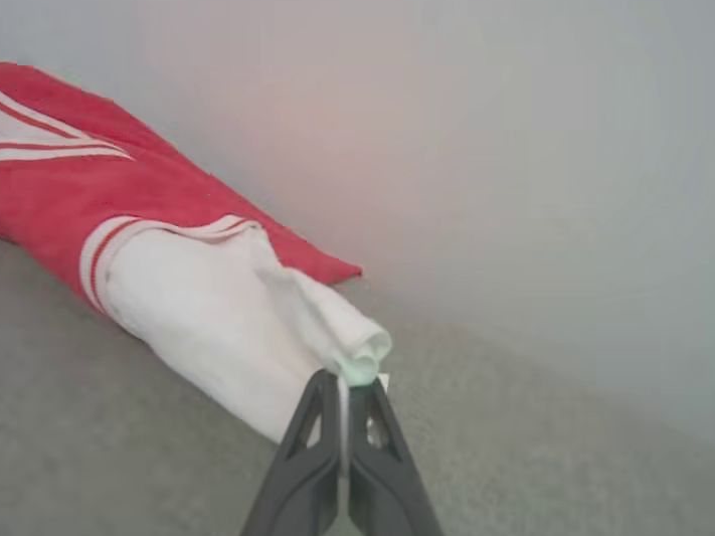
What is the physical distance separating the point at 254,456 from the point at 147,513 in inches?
1.55

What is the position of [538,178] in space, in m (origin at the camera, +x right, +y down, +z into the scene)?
(0.124, -0.061, 0.354)

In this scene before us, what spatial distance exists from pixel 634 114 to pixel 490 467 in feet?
0.78

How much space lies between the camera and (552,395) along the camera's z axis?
0.846ft

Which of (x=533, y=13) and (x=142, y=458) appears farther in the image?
(x=533, y=13)

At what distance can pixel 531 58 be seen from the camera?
32.0 cm

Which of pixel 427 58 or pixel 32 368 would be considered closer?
pixel 32 368

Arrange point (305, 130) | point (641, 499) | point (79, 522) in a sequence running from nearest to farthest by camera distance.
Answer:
point (79, 522), point (641, 499), point (305, 130)

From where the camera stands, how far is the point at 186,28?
386 millimetres

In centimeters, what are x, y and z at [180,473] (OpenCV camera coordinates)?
(-5.9, 6.9, 16.2)

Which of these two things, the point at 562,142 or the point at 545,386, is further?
the point at 562,142

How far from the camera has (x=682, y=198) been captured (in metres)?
0.33

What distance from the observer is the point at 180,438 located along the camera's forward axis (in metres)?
0.17

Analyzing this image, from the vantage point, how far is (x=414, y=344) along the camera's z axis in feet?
0.84

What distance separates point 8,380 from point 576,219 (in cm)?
34.2

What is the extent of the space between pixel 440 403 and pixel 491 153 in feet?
0.65

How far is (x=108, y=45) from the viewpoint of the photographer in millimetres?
416

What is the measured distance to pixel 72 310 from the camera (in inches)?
7.99

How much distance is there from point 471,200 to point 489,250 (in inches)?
1.69

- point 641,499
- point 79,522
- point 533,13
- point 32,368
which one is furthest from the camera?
point 533,13

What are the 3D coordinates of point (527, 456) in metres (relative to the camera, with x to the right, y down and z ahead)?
(0.074, 0.082, 0.216)

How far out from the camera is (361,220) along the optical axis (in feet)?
1.37
